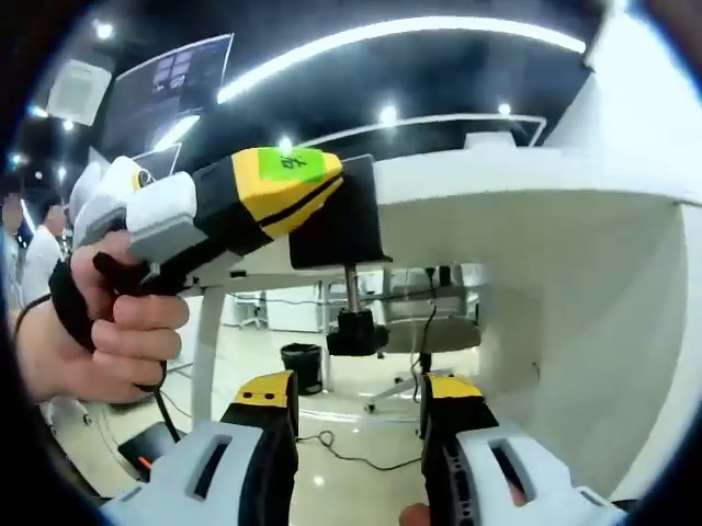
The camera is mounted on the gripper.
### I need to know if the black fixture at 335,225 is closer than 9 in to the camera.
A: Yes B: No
A

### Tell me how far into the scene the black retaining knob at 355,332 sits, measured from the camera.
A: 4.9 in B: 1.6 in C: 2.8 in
A

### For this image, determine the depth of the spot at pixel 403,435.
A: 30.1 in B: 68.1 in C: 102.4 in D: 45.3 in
A

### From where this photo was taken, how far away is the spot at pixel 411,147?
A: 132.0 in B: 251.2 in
A

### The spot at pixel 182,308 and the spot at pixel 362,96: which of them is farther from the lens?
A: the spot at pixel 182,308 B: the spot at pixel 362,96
B

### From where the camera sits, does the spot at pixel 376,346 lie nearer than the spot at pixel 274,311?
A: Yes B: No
A

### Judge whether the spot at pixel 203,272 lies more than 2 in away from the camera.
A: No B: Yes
B

